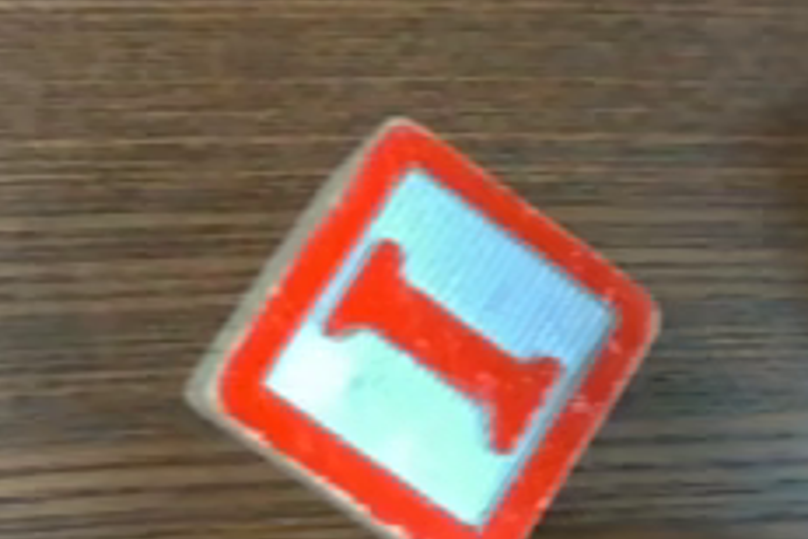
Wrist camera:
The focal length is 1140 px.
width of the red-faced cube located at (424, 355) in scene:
0.03 metres
